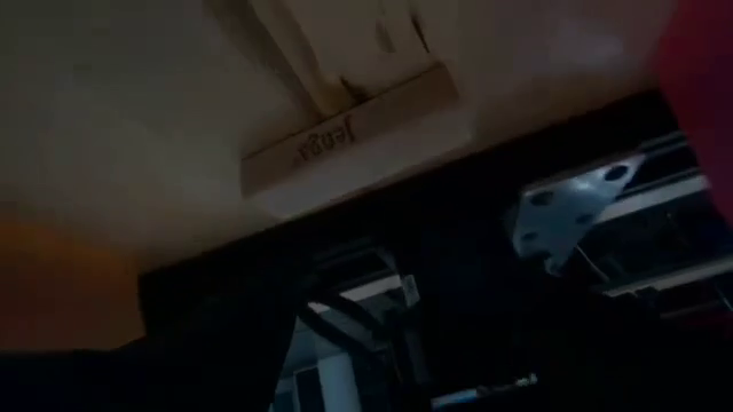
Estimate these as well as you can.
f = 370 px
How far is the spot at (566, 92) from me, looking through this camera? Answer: 133 mm
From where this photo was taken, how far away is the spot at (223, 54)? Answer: 88 mm
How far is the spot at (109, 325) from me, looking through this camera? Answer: 142 mm
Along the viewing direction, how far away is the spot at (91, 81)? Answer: 87 mm
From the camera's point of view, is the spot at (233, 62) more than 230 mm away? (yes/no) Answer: No
